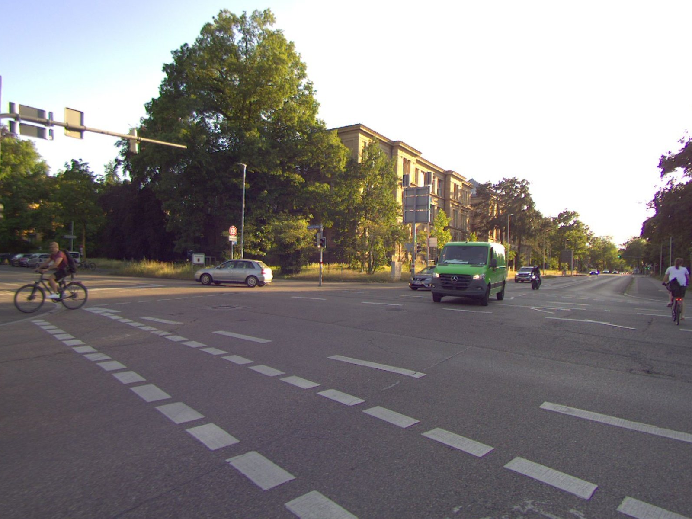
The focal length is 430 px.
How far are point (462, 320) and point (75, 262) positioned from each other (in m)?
10.6

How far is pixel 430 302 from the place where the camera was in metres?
14.3

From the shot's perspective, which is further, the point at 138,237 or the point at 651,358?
the point at 138,237

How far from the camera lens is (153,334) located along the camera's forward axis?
7532mm

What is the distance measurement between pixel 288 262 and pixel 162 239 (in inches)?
1259

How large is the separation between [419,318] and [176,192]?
120 ft

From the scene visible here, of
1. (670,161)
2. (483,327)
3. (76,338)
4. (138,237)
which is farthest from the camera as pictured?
(138,237)

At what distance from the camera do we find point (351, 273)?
32.5 metres

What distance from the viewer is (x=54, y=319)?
9022 mm

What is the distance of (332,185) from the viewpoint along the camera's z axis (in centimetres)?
4523

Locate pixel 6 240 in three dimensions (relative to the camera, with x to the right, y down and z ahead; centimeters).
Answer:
(-5361, -285, 6444)

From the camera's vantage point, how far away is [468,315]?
1137 centimetres

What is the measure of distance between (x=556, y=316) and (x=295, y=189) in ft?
111

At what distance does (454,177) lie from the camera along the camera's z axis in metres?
74.4

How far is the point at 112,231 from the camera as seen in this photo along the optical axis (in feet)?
185

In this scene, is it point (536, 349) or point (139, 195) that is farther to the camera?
point (139, 195)

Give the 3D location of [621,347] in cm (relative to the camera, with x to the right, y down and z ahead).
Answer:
(502, 154, 806)

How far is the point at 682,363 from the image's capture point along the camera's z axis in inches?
274

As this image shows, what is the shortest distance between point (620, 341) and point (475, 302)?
22.7ft

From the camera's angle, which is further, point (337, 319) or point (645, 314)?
point (645, 314)

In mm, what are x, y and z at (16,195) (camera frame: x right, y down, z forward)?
(-49845, -9275, 61827)

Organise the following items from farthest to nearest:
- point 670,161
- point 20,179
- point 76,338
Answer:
point 20,179, point 670,161, point 76,338

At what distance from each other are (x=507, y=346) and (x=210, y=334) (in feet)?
17.6
